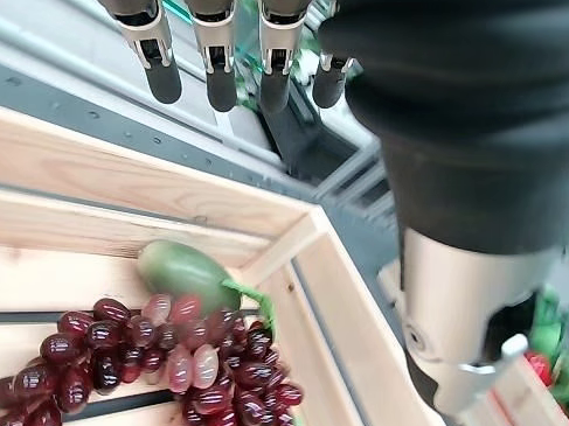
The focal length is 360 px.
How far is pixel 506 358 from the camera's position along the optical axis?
0.278ft

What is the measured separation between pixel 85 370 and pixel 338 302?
0.21 m

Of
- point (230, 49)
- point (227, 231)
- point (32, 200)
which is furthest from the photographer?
point (227, 231)

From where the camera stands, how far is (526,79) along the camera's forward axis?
0.05 metres

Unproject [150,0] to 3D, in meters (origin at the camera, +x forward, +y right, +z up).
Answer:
(0.112, -0.042, 0.066)

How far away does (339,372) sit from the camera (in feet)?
1.07

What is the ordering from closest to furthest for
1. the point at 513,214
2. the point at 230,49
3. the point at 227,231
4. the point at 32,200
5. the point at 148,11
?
1. the point at 513,214
2. the point at 148,11
3. the point at 230,49
4. the point at 32,200
5. the point at 227,231

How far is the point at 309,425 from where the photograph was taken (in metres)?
0.32

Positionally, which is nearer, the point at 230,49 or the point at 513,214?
the point at 513,214

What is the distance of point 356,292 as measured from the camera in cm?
33.3

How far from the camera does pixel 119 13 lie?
0.376ft

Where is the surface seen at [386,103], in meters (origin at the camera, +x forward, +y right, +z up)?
(0.063, 0.017, 0.019)

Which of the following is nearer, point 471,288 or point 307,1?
point 471,288

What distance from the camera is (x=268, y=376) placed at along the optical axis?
0.28 metres

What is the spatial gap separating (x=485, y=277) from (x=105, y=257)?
0.31 m

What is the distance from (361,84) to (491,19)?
0.94 inches

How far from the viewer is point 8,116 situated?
200mm

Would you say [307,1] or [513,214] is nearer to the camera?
[513,214]

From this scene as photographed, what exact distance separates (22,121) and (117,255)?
0.14 meters

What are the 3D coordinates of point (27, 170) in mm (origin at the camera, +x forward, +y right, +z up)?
(228, -164, 27)

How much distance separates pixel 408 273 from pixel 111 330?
0.720 feet

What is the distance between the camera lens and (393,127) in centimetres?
6.3

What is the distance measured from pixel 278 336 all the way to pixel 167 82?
276 millimetres
